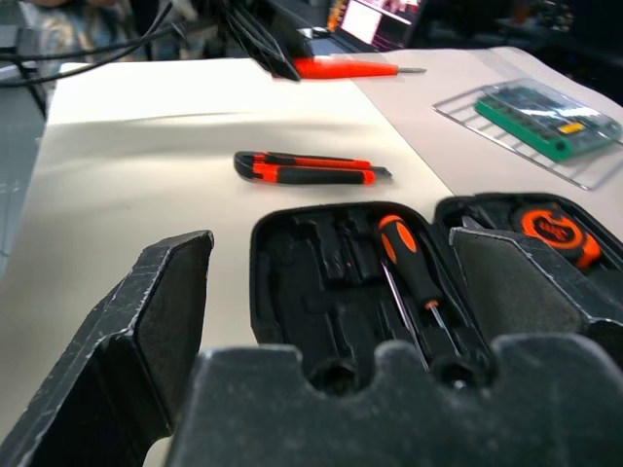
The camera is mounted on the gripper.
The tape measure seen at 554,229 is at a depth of 30 cm.
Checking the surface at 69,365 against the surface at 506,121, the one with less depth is the surface at 69,365.
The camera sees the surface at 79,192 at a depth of 33 cm.
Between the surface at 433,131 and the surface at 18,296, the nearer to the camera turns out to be the surface at 18,296.
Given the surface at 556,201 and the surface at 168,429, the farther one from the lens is the surface at 556,201.
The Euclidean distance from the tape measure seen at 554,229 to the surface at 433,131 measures 21 cm.
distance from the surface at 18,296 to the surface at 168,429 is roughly 25 cm
